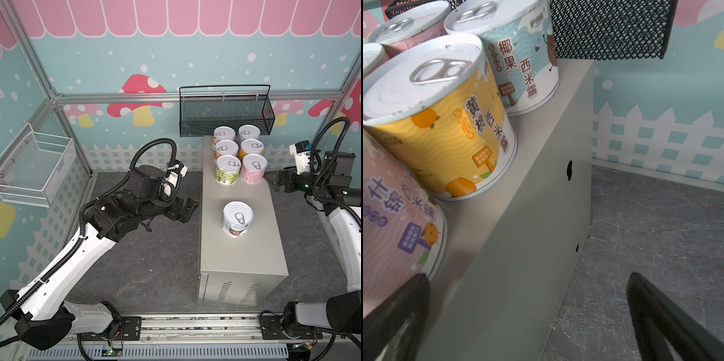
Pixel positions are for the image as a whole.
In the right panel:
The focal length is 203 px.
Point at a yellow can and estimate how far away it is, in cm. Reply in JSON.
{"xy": [443, 131], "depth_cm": 9.5}
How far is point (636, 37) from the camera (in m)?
0.19
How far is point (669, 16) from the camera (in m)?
0.17
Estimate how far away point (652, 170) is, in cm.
51.6
